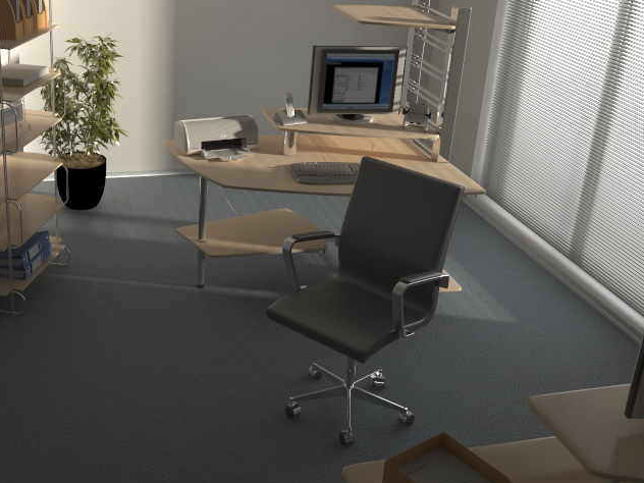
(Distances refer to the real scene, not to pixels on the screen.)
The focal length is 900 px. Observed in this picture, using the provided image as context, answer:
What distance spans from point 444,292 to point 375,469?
8.71 ft

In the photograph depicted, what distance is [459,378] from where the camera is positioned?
438 centimetres

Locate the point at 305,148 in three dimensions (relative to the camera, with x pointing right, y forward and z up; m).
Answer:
(-0.09, 4.98, 0.52)

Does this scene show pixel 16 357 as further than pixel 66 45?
No

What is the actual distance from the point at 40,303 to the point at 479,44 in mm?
3349

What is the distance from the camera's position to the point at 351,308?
380 centimetres

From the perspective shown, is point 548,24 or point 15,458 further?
point 548,24

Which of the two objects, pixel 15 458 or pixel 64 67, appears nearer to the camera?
pixel 15 458

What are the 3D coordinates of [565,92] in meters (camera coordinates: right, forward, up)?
(1.42, 5.40, 0.88)

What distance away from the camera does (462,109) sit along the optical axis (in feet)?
21.0

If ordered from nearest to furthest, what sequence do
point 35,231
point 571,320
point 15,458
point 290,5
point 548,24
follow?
1. point 15,458
2. point 35,231
3. point 571,320
4. point 548,24
5. point 290,5

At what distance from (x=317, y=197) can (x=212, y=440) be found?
278 centimetres

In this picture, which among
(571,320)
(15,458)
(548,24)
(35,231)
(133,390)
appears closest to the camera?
(15,458)

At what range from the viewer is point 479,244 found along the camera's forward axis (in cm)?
580

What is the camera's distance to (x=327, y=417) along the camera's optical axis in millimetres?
4006

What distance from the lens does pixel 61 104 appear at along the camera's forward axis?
17.7ft

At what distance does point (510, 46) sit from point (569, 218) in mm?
1230

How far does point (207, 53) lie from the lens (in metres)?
6.17

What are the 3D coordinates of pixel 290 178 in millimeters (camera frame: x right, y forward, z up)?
(-157, 4541, 316)

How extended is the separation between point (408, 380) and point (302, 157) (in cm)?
132

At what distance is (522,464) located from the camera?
2668mm

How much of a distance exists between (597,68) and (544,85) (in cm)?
51

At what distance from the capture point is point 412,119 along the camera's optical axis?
192 inches
